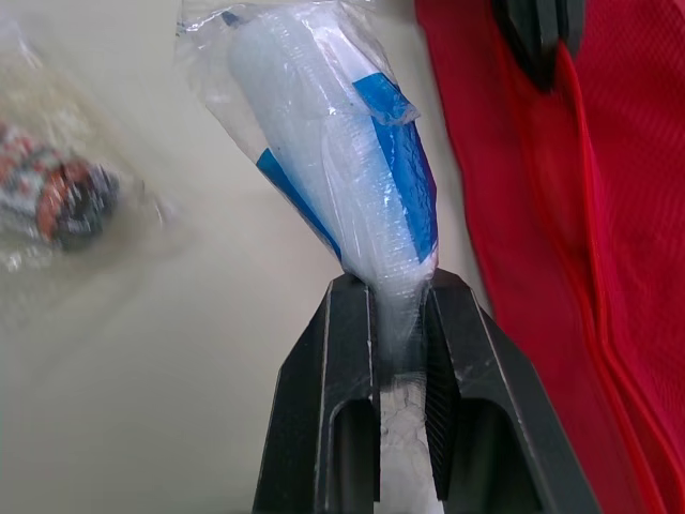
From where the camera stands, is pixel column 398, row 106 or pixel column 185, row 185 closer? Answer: Looks like pixel column 398, row 106.
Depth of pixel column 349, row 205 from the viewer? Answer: Its depth is about 0.080 meters.
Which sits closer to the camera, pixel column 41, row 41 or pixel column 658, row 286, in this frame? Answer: It's pixel column 41, row 41.
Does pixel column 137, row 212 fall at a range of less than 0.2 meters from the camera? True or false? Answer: true
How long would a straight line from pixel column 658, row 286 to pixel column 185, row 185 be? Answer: About 0.188 meters.
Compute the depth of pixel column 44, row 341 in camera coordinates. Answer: The camera is 0.120 meters from pixel column 44, row 341.
